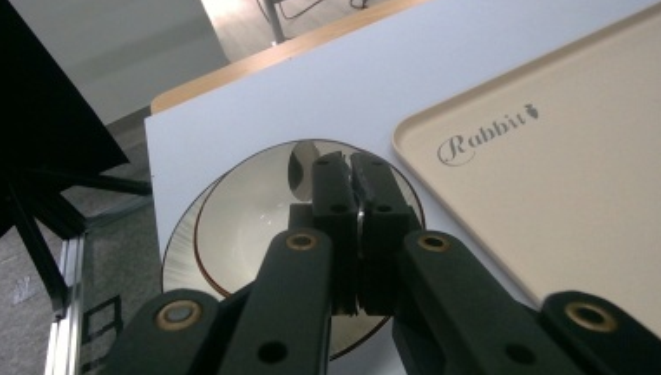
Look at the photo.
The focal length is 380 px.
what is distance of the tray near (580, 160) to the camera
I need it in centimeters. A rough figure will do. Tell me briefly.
28 centimeters, roughly.
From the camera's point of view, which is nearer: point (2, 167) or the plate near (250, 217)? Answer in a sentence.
I'd say the plate near (250, 217).
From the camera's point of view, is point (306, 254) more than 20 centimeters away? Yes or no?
no
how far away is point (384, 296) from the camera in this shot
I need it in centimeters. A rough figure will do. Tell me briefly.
Estimated at 9 centimeters.
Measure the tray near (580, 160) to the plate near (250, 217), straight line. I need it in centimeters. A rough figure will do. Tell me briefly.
Roughly 25 centimeters in a straight line.
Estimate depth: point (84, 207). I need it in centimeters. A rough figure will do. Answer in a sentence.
It's 147 centimeters away.
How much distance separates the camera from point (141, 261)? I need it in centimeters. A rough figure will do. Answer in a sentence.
I'd estimate 122 centimeters.
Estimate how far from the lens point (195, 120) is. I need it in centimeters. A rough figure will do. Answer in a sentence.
It's 44 centimeters away.
